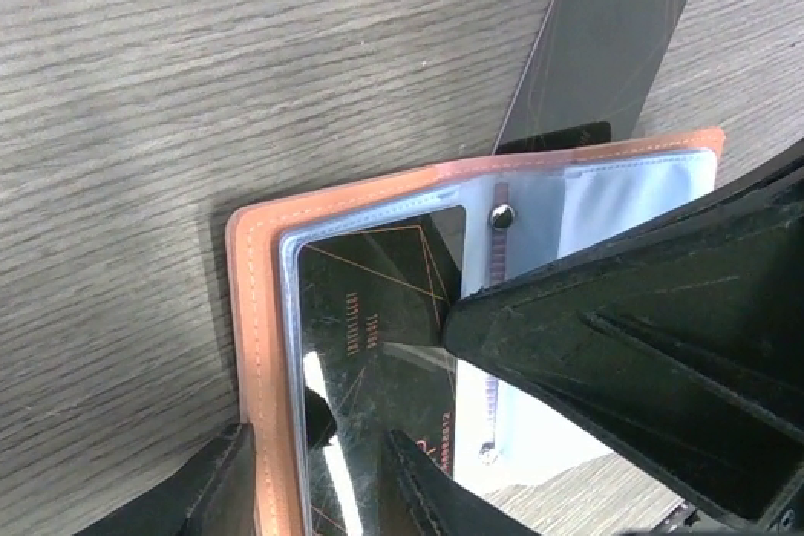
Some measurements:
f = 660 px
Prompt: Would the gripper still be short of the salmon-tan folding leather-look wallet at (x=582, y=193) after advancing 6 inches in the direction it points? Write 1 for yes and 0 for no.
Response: 0

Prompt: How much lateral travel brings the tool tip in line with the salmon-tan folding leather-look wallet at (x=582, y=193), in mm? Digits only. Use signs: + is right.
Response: 70

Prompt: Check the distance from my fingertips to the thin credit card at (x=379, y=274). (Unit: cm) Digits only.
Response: 4.1

